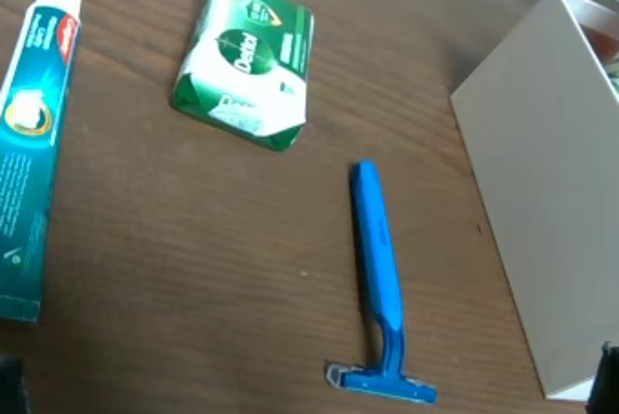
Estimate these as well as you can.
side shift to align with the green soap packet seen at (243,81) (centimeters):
left: 2
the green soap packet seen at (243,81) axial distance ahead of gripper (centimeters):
18
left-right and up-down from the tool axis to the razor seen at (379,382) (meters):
right: 0.03; down: 0.09
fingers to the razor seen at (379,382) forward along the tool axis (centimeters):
9
